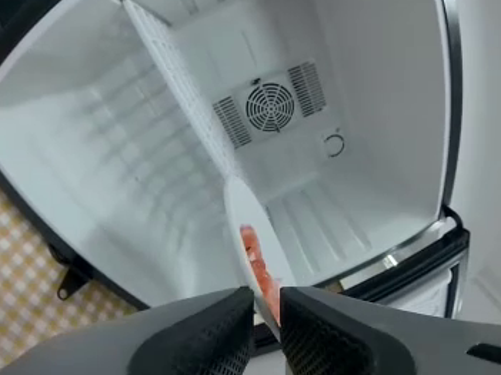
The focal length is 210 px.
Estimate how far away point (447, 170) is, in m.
0.21
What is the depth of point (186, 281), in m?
0.33
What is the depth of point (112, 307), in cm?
23.5
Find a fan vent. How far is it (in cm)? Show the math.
Position in the image: (271, 104)
Edge pixels: (269, 83), (269, 131)
Apparent span = 131 - 83 = 48 px
True span ≈ 8.0 cm
Depth = focal length * true span / apparent span = 210 * 8.0 / 48 = 35.0 cm
